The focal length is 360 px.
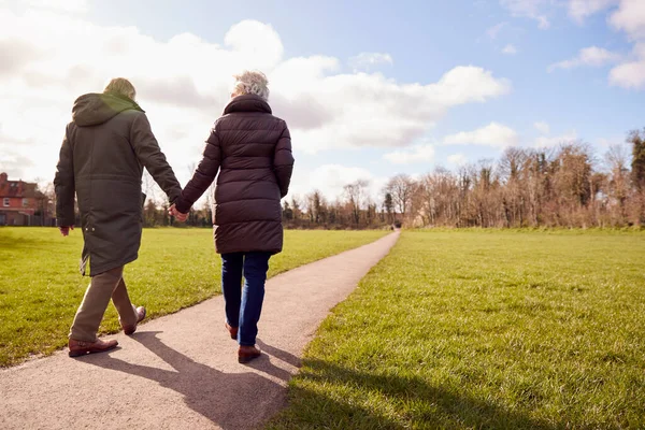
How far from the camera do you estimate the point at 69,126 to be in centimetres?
352

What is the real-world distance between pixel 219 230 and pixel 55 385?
171 cm

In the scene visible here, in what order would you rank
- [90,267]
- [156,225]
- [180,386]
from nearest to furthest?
[180,386], [90,267], [156,225]

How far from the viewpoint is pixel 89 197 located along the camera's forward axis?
3.36 metres

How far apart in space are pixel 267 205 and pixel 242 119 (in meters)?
0.83

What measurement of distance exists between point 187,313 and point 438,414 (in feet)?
12.7

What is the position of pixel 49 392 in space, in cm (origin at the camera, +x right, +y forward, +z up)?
(-199, 262, -130)

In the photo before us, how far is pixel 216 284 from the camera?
755cm

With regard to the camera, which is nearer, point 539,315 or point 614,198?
point 539,315

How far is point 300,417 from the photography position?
7.61ft

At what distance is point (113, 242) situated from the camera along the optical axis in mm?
3379

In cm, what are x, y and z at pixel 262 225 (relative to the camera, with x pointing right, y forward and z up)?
(-56, 336, -10)

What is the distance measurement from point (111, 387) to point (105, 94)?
2.69 metres

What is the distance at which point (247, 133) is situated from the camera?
333cm

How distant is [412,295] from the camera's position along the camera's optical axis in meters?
6.47

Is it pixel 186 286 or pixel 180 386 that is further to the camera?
pixel 186 286

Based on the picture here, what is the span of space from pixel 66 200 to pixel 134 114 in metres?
1.11

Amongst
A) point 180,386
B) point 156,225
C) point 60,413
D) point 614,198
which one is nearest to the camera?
point 60,413

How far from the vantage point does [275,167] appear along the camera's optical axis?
3443 millimetres

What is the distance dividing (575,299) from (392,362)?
5.01m

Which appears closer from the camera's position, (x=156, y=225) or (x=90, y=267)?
(x=90, y=267)

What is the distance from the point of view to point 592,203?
167 ft

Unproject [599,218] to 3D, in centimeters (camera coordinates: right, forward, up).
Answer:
(3631, 4706, -49)
